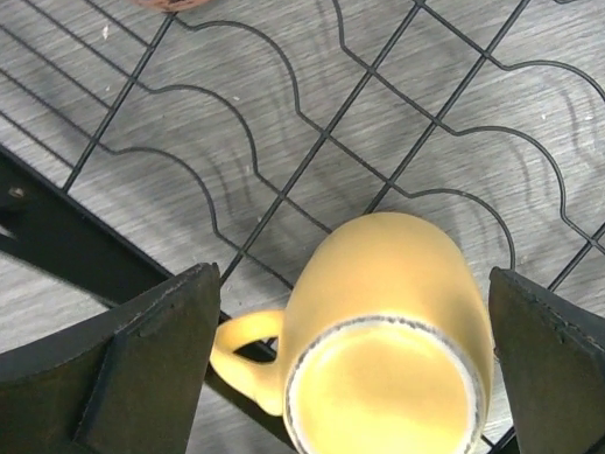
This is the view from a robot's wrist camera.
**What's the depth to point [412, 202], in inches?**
10 in.

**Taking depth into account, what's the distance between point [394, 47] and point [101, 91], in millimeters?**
Roughly 145 mm.

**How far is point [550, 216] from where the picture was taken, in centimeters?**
The depth is 24 cm.

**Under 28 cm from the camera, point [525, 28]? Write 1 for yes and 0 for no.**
1

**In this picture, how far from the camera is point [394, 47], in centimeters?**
About 24 cm from the camera.

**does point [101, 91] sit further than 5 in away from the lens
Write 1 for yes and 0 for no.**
1

